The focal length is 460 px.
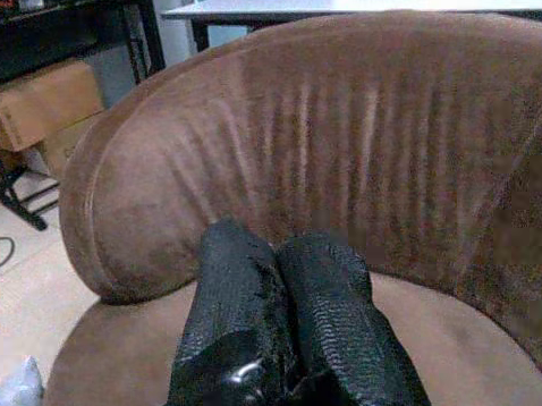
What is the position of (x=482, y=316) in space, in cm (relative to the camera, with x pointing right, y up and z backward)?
(29.3, -15.9, -65.8)

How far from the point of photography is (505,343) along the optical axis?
618 mm

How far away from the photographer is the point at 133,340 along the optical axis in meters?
0.64

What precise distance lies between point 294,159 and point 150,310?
327mm

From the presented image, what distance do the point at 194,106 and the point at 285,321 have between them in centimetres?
69.0

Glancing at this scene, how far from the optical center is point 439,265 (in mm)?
683

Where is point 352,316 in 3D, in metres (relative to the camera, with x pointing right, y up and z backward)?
(0.011, -0.016, -0.066)

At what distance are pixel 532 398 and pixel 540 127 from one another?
31.5 cm

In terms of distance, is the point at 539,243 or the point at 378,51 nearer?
the point at 539,243

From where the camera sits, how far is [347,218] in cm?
72.5

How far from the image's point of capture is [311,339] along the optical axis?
6.4cm

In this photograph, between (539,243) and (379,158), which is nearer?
(539,243)

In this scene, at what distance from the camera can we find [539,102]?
1.878ft

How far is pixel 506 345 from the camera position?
24.27 inches

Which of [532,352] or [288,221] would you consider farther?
[288,221]

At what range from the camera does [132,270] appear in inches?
27.49

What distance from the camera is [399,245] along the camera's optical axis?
0.70 metres

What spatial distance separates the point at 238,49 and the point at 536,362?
61.6cm

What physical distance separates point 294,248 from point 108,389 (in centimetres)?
58.0

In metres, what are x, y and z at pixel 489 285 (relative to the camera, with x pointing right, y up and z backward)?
(0.291, -0.110, -0.633)

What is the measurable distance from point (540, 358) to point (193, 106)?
1.904 ft
